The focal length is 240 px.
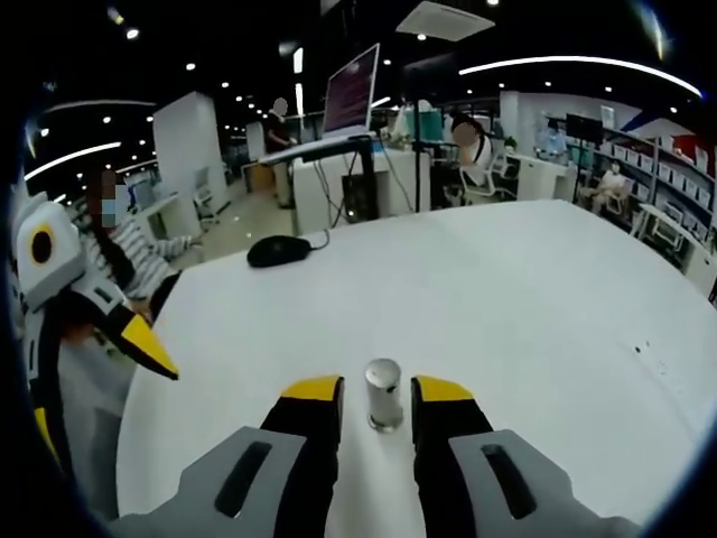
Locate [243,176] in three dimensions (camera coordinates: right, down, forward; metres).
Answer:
(-2.813, -2.164, 4.431)

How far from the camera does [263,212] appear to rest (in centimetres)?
338.4

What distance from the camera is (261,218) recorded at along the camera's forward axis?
3.154 meters

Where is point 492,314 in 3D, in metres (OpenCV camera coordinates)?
(0.132, 0.044, 0.231)

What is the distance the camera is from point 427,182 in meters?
1.926

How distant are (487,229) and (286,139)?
3.203 metres

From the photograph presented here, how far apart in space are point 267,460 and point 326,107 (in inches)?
34.00

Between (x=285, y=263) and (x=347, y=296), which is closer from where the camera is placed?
(x=347, y=296)

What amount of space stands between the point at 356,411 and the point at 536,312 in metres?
0.219

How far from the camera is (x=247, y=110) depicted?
3735 millimetres

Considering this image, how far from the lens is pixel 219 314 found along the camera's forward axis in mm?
260

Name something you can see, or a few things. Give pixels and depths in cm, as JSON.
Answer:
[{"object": "end metal pin", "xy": [384, 379], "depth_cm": 11.2}]

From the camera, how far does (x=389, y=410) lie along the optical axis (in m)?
0.124

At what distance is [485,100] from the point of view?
4000 millimetres

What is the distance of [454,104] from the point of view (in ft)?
13.544

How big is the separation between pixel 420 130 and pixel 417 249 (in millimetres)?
1543

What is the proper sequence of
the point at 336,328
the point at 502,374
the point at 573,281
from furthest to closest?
the point at 573,281, the point at 336,328, the point at 502,374

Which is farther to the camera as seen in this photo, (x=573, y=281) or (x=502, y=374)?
(x=573, y=281)
